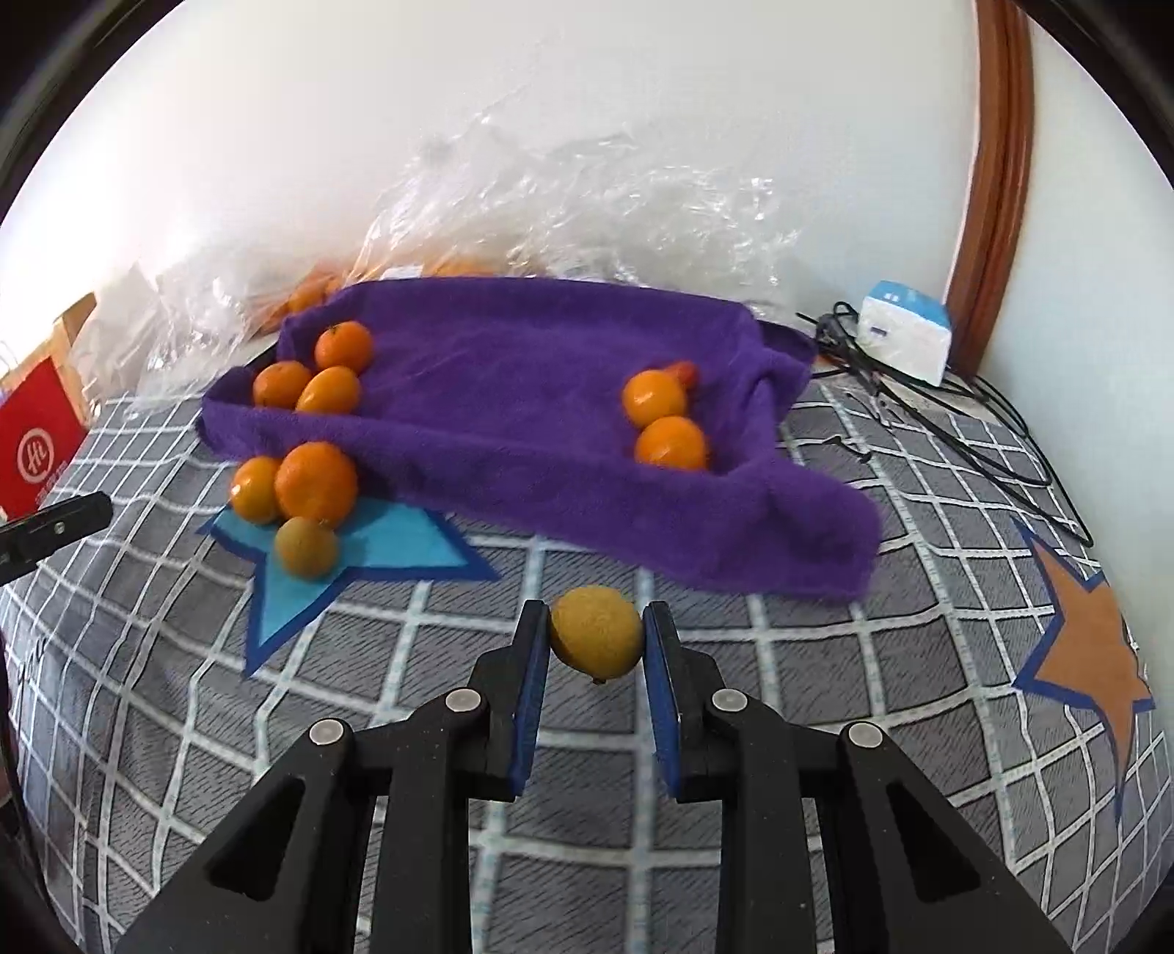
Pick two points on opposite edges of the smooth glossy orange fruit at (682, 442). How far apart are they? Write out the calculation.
Actual span ≈ 2.9 cm
Endpoints: (639, 437), (707, 446)
Span in the image = √((707 − 639)² + (446 − 437)²) = 69 px
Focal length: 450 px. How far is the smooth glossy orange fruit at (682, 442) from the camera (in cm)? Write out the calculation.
Depth = focal length × actual span ÷ span in the image = 450 × 2.9 ÷ 69 = 18.9 cm
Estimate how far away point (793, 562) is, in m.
0.158
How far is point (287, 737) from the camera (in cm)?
11.0
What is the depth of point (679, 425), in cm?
19.0
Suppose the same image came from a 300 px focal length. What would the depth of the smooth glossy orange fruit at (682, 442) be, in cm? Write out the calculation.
Depth = focal length × actual span ÷ span in the image = 300 × 2.9 ÷ 69 = 12.6 cm
